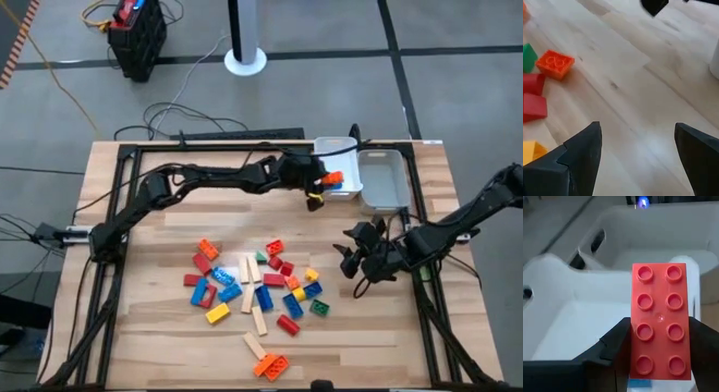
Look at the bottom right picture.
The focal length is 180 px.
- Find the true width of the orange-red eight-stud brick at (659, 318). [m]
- Approximately 0.030m.
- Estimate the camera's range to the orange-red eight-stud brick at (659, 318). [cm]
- Approximately 9.4cm.
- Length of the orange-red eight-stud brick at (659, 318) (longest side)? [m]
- Approximately 0.062m.
